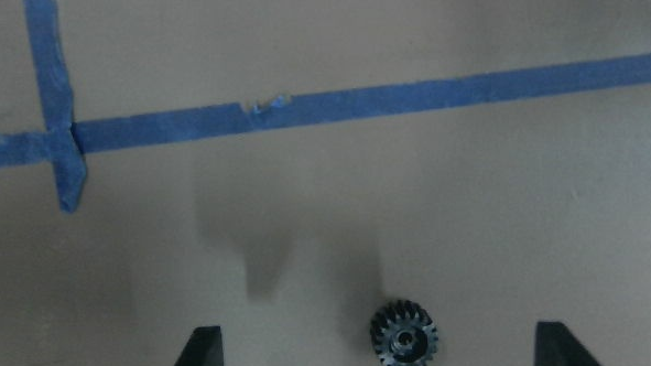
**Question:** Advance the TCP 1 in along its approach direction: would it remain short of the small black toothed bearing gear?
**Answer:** No

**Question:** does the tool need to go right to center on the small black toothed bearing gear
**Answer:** Yes

